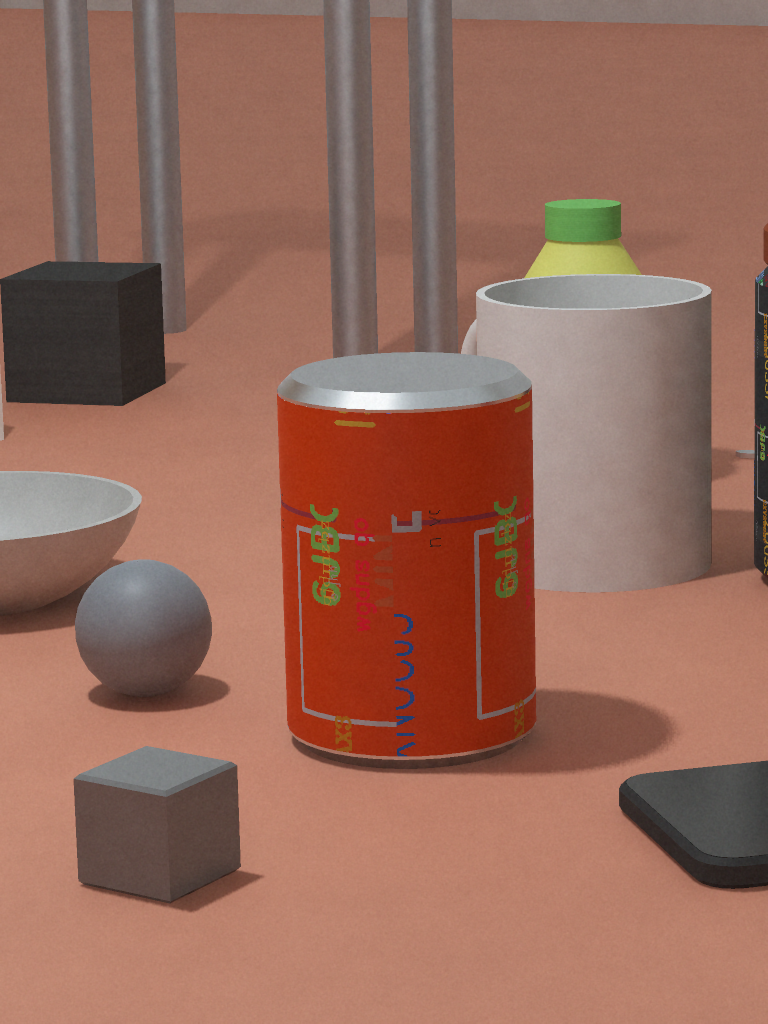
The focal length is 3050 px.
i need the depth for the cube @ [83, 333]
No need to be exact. approx. 56 inches
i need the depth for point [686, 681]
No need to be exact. approx. 38 inches
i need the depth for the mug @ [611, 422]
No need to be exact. approx. 42 inches
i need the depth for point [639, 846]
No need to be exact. approx. 32 inches
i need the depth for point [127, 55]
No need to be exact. approx. 141 inches
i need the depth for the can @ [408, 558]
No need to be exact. approx. 34 inches
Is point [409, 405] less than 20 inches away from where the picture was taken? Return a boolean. false
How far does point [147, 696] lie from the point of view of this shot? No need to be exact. approx. 37 inches
